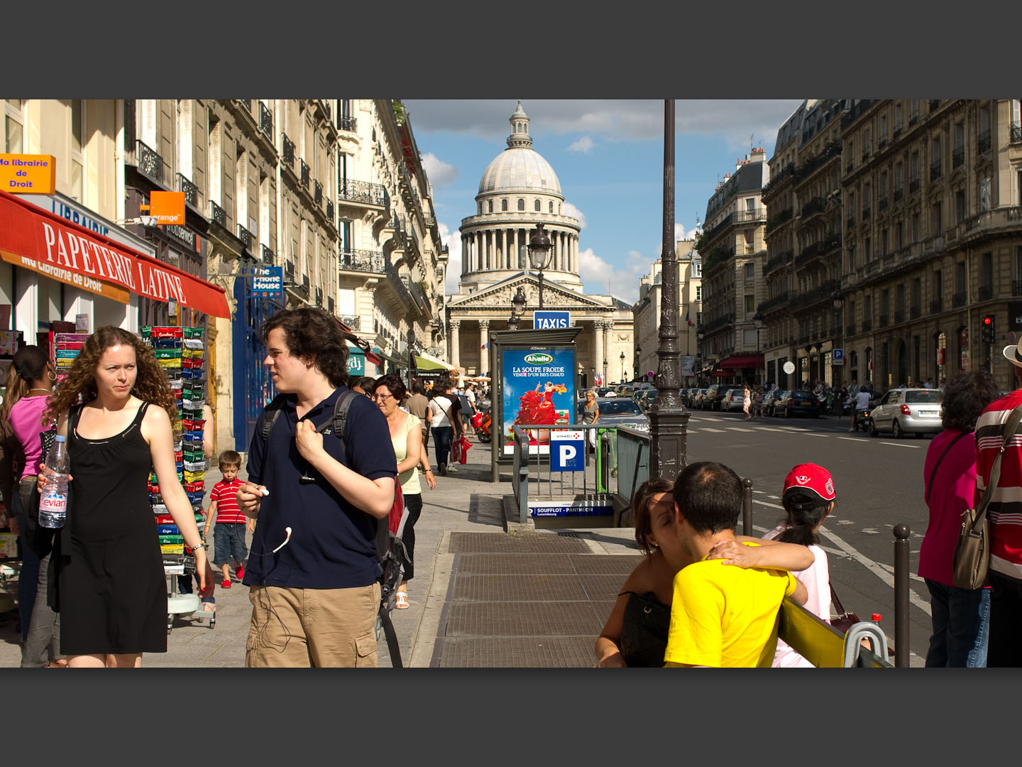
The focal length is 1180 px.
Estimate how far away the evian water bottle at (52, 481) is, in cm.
418.8
